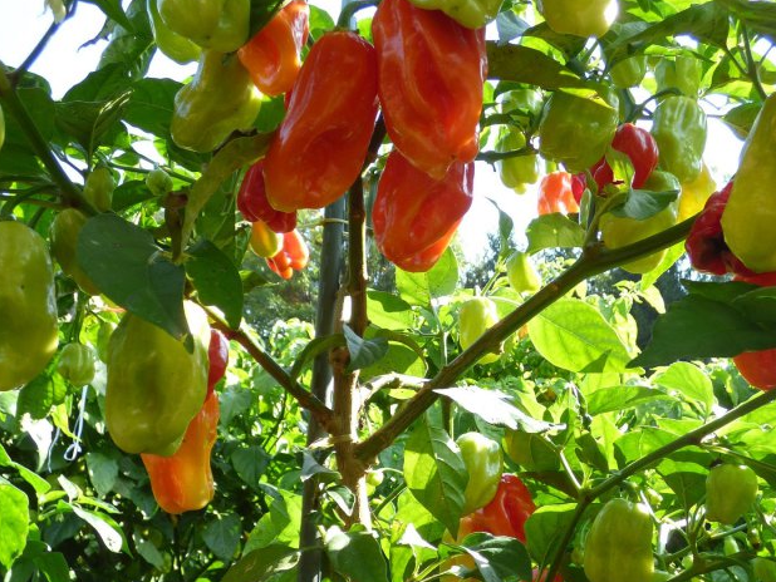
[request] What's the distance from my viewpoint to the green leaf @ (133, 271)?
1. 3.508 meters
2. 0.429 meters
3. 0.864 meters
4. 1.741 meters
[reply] 2. 0.429 meters
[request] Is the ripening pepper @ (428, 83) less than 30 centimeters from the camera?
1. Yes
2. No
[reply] 2. No
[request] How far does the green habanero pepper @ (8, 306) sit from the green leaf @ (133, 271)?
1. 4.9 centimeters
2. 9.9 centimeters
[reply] 1. 4.9 centimeters
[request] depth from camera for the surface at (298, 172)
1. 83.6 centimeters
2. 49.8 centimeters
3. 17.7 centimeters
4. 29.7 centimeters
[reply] 2. 49.8 centimeters
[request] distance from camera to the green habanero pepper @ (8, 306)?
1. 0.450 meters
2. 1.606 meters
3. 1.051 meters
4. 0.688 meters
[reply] 1. 0.450 meters
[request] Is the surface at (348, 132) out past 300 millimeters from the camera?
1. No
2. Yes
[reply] 2. Yes
